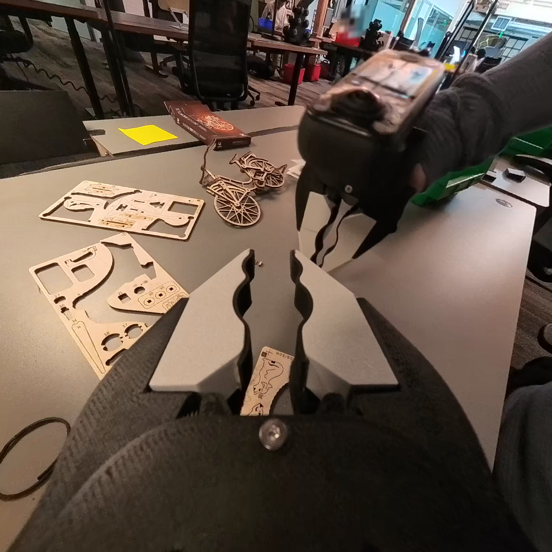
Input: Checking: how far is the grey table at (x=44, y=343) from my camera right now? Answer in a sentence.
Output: The range from the camera to the grey table at (x=44, y=343) is 181 mm.
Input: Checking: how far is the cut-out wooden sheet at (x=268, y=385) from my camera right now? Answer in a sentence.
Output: The range from the camera to the cut-out wooden sheet at (x=268, y=385) is 187 mm.
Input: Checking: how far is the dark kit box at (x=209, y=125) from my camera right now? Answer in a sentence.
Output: The range from the camera to the dark kit box at (x=209, y=125) is 496 mm.
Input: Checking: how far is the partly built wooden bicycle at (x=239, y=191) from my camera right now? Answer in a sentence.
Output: The range from the camera to the partly built wooden bicycle at (x=239, y=191) is 342 mm.
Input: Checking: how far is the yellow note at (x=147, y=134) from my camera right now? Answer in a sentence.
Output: The range from the camera to the yellow note at (x=147, y=134) is 463 mm.
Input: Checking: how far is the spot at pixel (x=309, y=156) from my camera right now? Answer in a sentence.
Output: The range from the camera to the spot at pixel (x=309, y=156) is 112 mm.
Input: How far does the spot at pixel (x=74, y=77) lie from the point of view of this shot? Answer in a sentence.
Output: Measured from the camera, the spot at pixel (x=74, y=77) is 2755 mm away.
